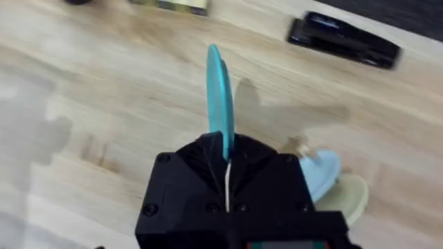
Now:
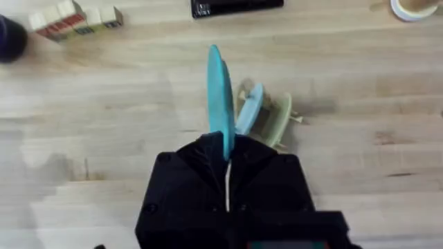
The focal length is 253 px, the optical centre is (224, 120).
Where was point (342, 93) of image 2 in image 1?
[416, 195]
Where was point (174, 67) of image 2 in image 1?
[241, 85]
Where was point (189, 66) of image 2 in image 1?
[258, 92]
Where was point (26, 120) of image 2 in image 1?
[64, 74]
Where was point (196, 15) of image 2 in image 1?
[292, 40]
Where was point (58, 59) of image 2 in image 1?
[123, 24]
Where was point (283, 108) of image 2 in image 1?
[354, 197]
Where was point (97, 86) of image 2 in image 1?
[151, 69]
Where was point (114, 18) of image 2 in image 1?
[203, 6]
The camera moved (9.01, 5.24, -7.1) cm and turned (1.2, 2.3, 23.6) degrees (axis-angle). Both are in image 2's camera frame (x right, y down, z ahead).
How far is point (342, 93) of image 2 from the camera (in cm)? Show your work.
Same point in image 1: (416, 195)
Lens distortion: small
With the camera's turn undone = (416, 195) rotated by (-1.2, -2.3, -23.6) degrees = (416, 119)
Parallax in x = 416 - 342 = 74 px
Pixels from centre = 416 - 224 = 192 px
Depth = (focal length * move right - pixels from centre * move ahead) / parallax = (253 * 9.01 - 192 * (-7.1)) / 74 = (2279.53 - (-1363.2)) / 74 = 3642.73 / 74 = 49.2 cm
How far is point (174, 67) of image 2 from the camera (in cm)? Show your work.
Same point in image 1: (241, 85)
Lens distortion: small
With the camera's turn undone = (241, 85) rotated by (-1.2, -2.3, -23.6) degrees = (217, 88)
Parallax in x = 217 - 174 = 43 px
Pixels from centre = 217 - 224 = -7 px
Depth = (focal length * move right - pixels from centre * move ahead) / parallax = (253 * 9.01 - (-7) * (-7.1)) / 43 = (2279.53 - 49.7) / 43 = 2229.83 / 43 = 51.9 cm
